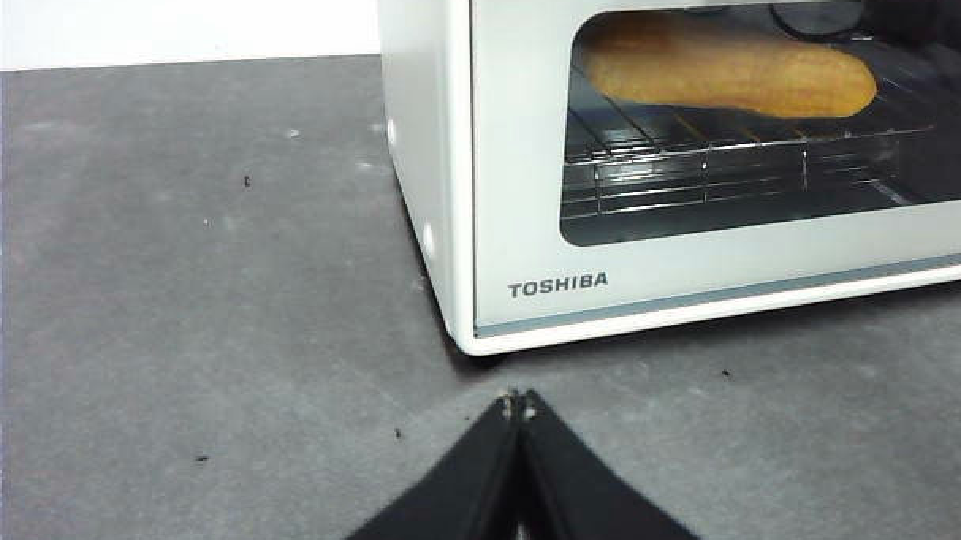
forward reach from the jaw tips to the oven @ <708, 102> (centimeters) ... 16.7
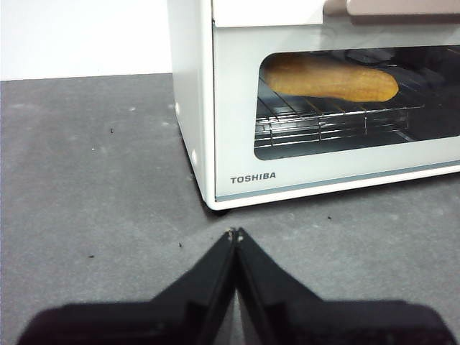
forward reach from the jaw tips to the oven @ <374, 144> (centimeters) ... 18.7
